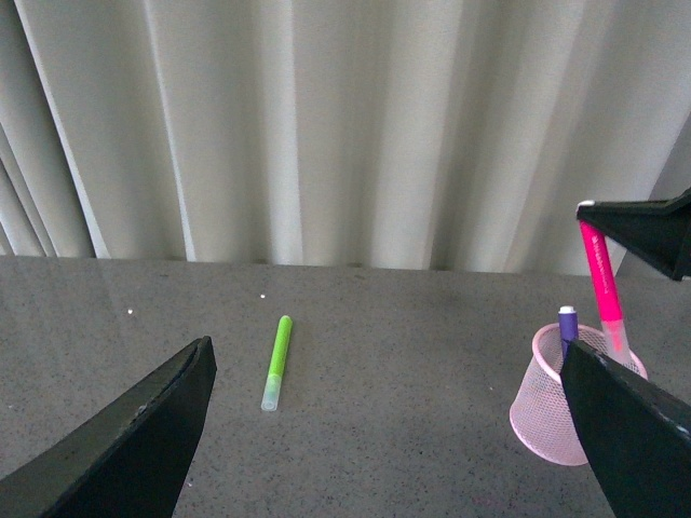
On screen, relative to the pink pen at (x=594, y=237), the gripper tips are lower.
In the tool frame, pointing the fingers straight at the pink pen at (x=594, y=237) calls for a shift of 15.9 centimetres to the right and 5.8 centimetres down.
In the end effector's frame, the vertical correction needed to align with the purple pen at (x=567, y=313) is 16.4 centimetres down.
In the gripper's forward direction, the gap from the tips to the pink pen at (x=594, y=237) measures 18.0 centimetres.
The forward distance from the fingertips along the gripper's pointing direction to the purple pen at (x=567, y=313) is 23.8 centimetres.
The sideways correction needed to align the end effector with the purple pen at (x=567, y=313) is 19.4 centimetres to the right.
